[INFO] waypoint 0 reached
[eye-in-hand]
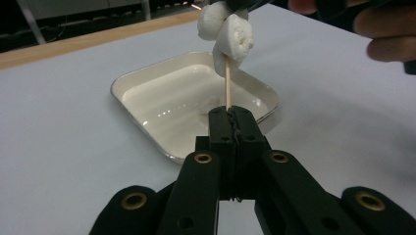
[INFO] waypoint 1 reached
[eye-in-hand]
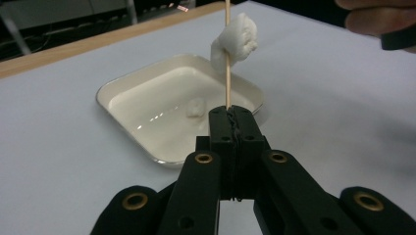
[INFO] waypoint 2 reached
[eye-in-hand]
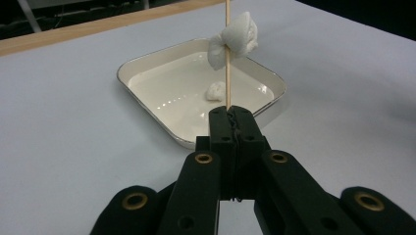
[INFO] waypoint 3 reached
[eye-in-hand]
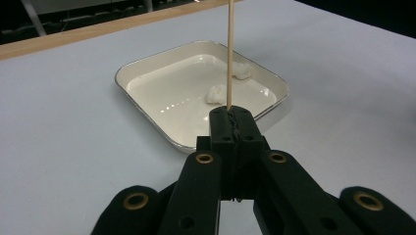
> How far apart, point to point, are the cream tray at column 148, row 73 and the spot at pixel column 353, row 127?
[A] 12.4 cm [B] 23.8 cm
[B]
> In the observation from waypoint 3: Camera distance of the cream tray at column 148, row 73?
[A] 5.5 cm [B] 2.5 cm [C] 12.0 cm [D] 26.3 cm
[D]
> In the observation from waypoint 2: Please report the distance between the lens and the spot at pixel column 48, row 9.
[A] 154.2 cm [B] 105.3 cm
[A]
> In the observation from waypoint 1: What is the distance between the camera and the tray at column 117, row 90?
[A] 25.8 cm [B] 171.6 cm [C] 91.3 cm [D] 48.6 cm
[A]
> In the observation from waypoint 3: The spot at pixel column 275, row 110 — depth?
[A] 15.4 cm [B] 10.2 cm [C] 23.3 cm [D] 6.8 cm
[C]
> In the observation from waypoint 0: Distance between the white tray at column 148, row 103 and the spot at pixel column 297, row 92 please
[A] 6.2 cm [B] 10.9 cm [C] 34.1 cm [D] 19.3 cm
[D]
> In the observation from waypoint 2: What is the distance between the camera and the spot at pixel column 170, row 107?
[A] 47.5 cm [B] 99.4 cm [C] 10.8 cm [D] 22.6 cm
[D]
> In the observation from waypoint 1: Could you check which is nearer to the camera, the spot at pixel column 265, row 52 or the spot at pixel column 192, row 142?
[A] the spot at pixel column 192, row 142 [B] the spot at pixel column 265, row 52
[A]
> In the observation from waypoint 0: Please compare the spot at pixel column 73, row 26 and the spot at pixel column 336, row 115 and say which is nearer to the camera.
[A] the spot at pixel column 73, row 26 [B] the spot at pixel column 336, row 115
[B]
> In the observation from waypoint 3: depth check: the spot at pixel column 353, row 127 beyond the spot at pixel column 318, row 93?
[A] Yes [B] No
[B]
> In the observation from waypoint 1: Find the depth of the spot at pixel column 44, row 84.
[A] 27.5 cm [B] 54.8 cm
[A]
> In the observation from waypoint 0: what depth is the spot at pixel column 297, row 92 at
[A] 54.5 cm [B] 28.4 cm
[B]
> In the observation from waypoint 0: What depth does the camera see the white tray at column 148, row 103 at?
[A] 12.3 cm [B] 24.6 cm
[B]
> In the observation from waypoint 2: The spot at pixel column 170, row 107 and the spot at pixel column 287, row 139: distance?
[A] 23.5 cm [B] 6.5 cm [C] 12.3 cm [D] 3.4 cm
[C]
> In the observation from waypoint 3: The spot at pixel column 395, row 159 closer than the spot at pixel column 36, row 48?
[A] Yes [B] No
[A]
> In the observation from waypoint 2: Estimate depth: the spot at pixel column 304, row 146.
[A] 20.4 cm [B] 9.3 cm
[A]
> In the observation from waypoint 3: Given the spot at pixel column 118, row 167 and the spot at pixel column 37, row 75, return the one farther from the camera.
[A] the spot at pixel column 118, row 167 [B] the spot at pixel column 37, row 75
[B]
